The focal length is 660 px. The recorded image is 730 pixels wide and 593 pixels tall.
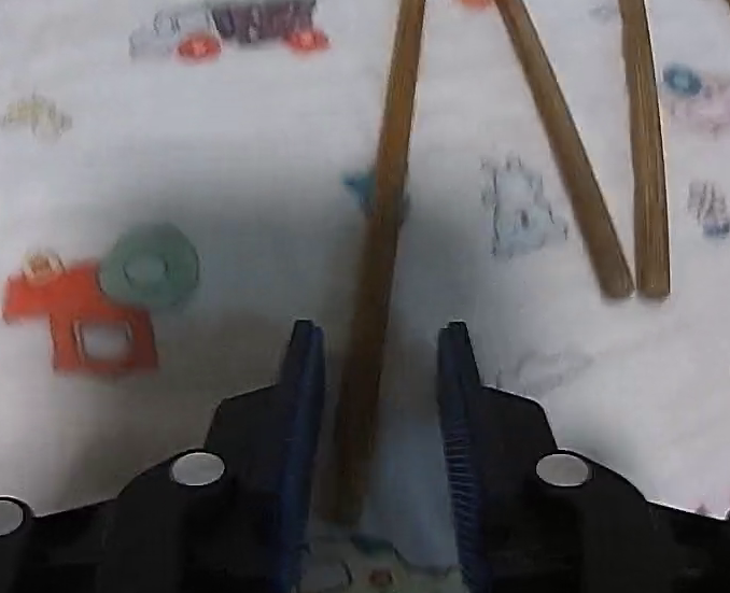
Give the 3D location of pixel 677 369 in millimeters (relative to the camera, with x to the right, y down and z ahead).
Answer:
(70, 19, 138)

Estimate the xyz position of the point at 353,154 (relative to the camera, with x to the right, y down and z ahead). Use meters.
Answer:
(-0.003, -0.034, 0.156)

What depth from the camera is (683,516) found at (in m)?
0.08

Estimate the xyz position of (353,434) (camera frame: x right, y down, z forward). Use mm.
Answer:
(-2, 27, 127)

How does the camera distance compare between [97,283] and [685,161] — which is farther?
[685,161]

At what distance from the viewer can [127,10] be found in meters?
0.17

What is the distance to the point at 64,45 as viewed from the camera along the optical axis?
16.4cm

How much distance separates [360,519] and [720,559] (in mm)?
68

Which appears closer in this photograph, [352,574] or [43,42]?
[352,574]

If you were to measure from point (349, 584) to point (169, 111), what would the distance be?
0.12 meters

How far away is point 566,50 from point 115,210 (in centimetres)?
13.4

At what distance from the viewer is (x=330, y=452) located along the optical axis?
0.411 feet

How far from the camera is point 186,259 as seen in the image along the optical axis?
0.14 meters

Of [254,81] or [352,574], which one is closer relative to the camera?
[352,574]

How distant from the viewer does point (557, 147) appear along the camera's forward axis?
0.535ft

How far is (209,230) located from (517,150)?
79 mm

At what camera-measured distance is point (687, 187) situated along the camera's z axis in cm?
16.2

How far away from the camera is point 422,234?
5.85 inches

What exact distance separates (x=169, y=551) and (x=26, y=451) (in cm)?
6.6

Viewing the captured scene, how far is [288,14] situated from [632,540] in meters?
0.16

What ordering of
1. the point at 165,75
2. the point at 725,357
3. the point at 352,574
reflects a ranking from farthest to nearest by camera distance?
the point at 165,75 > the point at 725,357 > the point at 352,574

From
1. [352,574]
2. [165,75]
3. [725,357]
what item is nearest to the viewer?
[352,574]

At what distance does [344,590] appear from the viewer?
114mm
